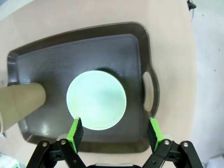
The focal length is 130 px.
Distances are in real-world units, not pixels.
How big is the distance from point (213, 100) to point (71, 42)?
1515mm

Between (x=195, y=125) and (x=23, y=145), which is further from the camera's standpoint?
(x=195, y=125)

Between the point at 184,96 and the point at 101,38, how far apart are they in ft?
0.76

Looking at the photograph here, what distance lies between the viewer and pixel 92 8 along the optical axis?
258mm

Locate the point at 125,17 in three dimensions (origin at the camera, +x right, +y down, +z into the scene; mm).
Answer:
(30, -152, 254)

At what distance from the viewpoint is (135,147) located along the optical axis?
0.931 ft

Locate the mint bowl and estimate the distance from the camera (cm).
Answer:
[95,100], 24.5 cm

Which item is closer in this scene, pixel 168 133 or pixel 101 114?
pixel 101 114

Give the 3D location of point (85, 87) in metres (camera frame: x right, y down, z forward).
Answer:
(-0.052, 0.003, 0.242)

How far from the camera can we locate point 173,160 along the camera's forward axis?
8.7cm

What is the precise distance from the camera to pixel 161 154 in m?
0.08

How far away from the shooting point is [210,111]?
3.703ft

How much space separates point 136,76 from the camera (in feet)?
0.89

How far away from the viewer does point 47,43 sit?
0.883 feet

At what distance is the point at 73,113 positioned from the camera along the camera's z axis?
240 mm

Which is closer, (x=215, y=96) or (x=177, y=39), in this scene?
(x=177, y=39)

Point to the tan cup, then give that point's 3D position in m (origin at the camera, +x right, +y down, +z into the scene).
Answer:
(21, 105), at (-0.176, 0.037, 0.200)

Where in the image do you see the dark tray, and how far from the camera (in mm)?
(87, 52), 274 mm

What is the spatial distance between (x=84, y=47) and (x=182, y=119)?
0.29 meters

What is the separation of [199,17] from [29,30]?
1465 millimetres
